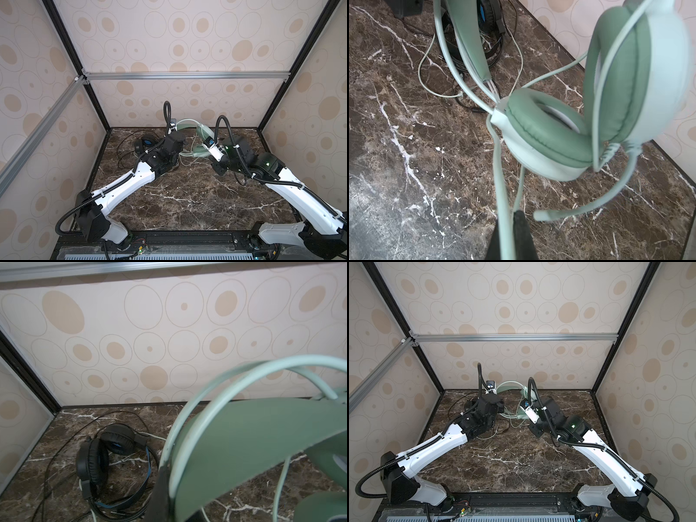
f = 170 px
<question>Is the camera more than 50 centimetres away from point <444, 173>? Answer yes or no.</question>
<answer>no</answer>
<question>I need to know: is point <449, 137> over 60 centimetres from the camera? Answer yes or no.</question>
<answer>no</answer>
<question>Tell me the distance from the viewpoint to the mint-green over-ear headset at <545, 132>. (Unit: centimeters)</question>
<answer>13.7 centimetres</answer>
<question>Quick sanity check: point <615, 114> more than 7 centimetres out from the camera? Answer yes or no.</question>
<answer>yes</answer>
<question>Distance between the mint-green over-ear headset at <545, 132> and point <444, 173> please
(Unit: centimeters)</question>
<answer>30.5 centimetres</answer>
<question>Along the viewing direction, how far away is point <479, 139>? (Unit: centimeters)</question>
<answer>40.4 centimetres</answer>
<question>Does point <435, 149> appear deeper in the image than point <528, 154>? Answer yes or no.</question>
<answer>yes</answer>
